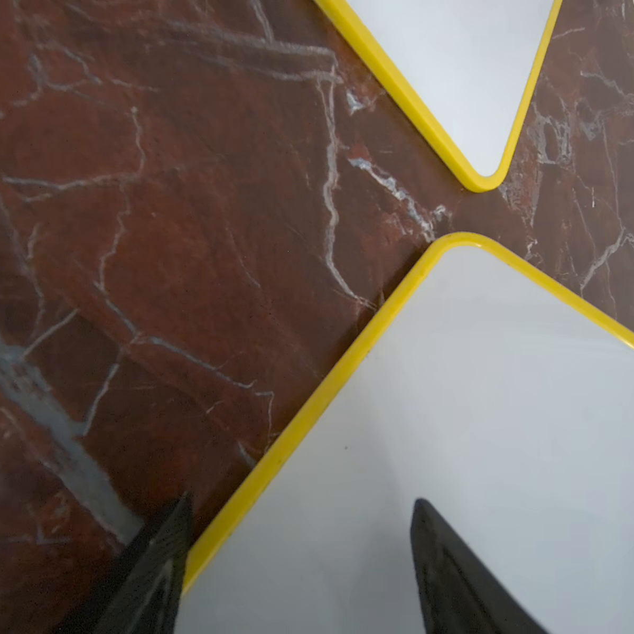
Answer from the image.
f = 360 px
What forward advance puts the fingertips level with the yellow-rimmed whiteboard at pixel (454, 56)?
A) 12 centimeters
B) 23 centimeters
A)
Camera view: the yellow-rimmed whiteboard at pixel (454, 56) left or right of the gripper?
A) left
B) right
B)
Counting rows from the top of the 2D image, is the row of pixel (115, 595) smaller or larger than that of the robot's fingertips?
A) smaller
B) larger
B)
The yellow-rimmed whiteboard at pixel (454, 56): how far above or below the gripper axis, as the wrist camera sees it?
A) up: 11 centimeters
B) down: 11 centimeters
A)
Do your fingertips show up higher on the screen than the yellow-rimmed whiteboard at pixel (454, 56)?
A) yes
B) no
B)
